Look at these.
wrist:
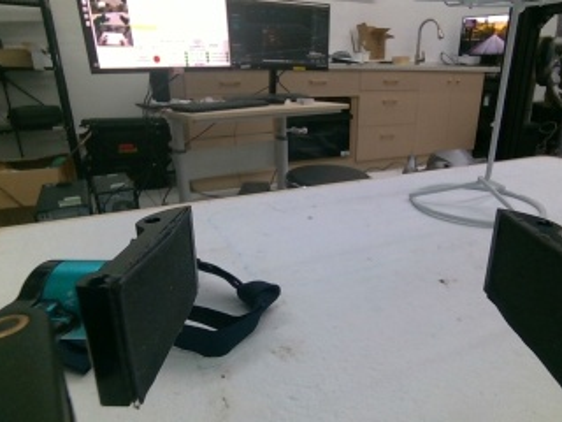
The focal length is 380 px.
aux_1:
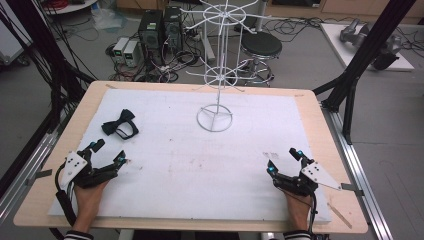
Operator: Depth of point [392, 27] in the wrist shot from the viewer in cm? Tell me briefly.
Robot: Around 316.6 centimeters.
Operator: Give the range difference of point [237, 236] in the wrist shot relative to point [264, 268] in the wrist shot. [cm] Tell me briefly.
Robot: by 5.7 centimeters
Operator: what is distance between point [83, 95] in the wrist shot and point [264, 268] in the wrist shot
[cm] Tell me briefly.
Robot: Around 295.5 centimeters.
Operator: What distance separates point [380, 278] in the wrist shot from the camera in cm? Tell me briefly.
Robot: Close to 26.4 centimeters.
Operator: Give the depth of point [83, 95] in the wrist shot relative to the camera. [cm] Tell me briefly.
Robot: I'd say 275.8 centimeters.
